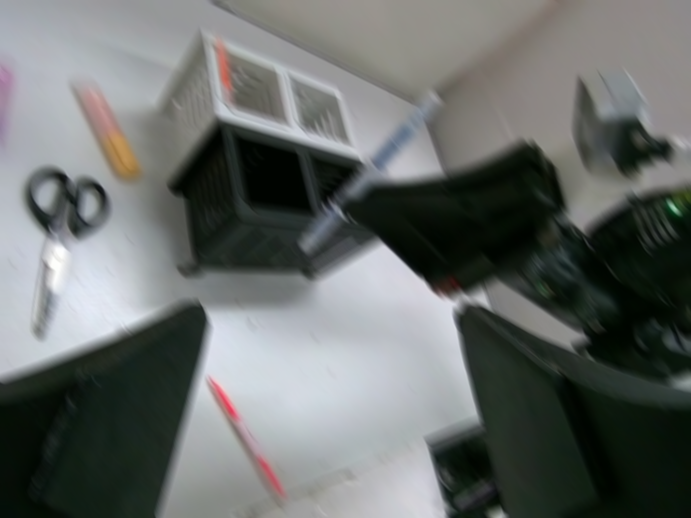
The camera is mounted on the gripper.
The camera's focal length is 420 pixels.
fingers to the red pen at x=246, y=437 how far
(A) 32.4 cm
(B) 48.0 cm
A
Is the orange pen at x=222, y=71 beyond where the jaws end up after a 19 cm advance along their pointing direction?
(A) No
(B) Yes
B
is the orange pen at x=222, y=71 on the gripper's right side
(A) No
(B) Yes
A
